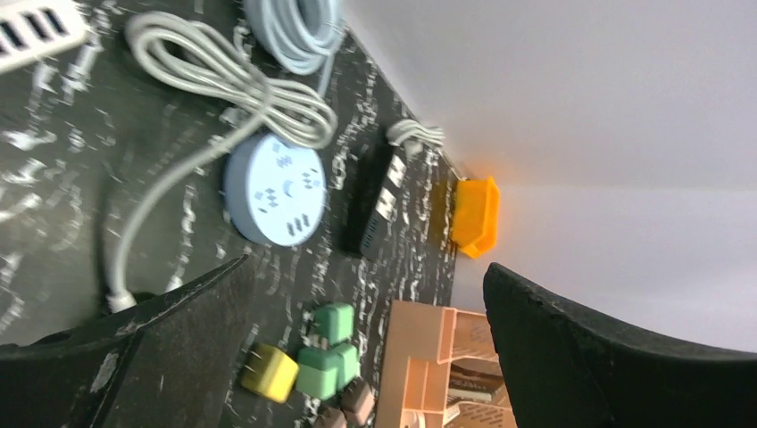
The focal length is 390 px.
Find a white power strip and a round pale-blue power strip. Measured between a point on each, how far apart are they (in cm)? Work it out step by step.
White power strip: at (31, 32), depth ≈ 21.2 cm
Round pale-blue power strip: at (272, 190), depth ≈ 34.6 cm
Difference across the image ≈ 12.7 cm
Depth difference = 34.6 - 21.2 = 13.4 cm
Straight-line distance = √(difference across the image² + depth difference²) = √(12.7² + 13.4²) = 18.5 cm
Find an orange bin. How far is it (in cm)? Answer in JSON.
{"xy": [472, 218], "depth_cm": 88.3}
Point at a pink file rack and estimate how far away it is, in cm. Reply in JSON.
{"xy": [419, 357], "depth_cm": 59.4}
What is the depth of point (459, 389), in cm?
66.7
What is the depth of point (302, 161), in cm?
38.0
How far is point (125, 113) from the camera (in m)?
0.26
